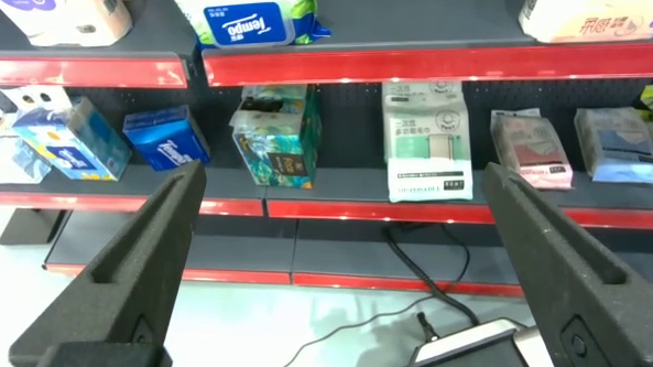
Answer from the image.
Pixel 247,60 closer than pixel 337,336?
yep
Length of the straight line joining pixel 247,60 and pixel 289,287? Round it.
~88 cm
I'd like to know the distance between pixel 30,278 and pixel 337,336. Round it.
~107 cm
